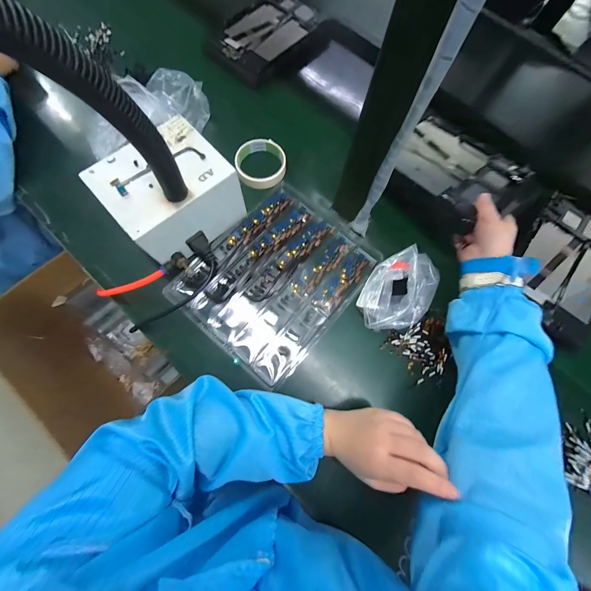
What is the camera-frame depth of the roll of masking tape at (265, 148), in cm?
45.3
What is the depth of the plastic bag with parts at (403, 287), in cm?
37.7
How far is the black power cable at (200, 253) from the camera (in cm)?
37.8
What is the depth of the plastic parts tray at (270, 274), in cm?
40.7
